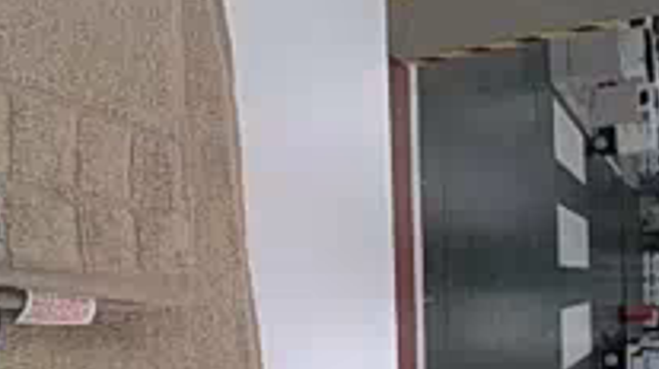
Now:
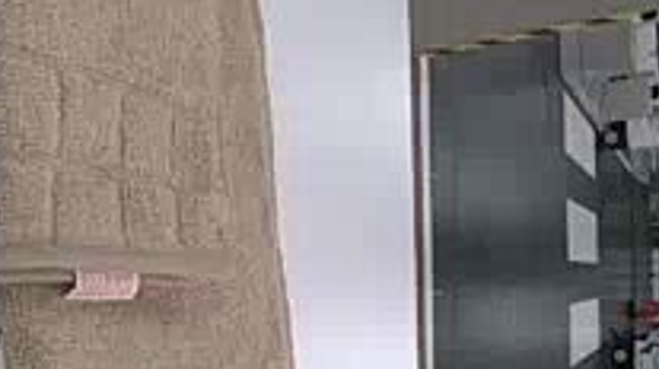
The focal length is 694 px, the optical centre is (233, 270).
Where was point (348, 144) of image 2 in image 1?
[323, 161]
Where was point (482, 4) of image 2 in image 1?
[470, 12]
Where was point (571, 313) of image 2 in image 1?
[562, 317]
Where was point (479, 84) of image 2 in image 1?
[467, 91]
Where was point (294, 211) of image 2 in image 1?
[266, 230]
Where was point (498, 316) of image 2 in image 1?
[489, 322]
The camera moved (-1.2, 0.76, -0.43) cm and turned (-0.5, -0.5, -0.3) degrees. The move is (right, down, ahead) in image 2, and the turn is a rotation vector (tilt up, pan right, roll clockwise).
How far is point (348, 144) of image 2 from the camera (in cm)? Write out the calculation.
Same point in image 1: (323, 161)
Lens distortion: small
With the camera's turn undone = (323, 161) rotated by (0.5, 0.5, 0.3) degrees = (330, 155)
Disparity in x = 330 − 348 = -18 px
Pixels from centre = 330 − 233 = 97 px
Depth = (focal length × move right − pixels from centre × move ahead) ÷ disparity = (694 × (-1.2) − 97 × (-0.43)) ÷ (-18) = (-832.8 − (-41.71)) ÷ (-18) = -791.09 ÷ (-18) = 43.9 cm
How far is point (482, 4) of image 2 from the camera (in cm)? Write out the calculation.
Same point in image 1: (470, 12)
Lens distortion: small
With the camera's turn undone = (470, 12) rotated by (0.5, 0.5, 0.3) degrees = (479, 6)
Disparity in x = 479 − 482 = -3 px, too small to triangulate
Depth by eye ≈ 231.3 cm
